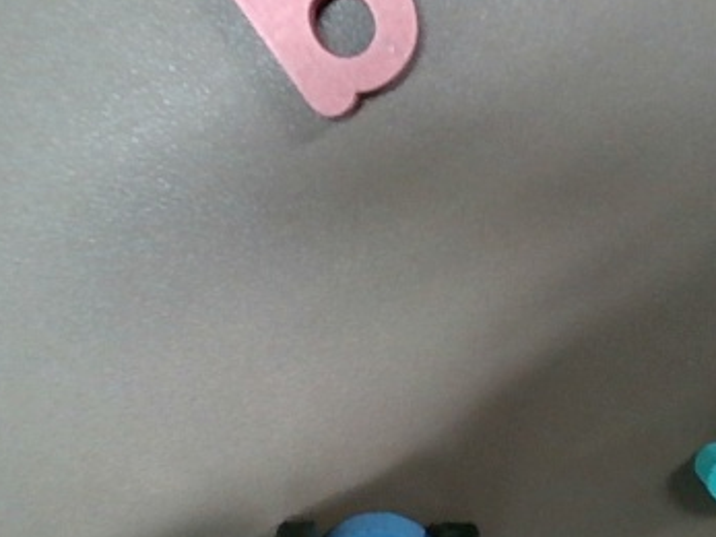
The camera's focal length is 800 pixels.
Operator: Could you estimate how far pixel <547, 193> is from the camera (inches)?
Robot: 5.6 inches
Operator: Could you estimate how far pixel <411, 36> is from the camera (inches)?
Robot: 5.2 inches
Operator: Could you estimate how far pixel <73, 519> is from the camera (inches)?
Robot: 6.3 inches
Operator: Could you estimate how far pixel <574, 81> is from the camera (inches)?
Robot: 5.5 inches
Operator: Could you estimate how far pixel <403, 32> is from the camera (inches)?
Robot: 5.2 inches
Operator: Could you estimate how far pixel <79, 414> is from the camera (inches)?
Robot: 6.1 inches
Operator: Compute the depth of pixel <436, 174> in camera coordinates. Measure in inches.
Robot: 5.7 inches
